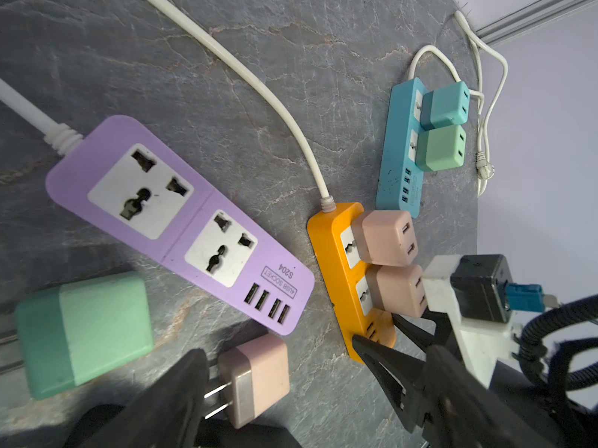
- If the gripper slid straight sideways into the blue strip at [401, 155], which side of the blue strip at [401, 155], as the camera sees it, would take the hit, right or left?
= left
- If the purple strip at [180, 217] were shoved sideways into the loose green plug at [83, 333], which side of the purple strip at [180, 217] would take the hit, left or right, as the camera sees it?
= left
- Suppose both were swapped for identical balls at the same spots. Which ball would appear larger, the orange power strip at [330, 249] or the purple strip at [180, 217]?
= the purple strip
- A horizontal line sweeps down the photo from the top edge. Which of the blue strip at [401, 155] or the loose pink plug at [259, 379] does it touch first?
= the blue strip
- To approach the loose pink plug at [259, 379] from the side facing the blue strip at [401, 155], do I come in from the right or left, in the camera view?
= right
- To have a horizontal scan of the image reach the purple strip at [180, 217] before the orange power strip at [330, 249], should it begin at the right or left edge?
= left
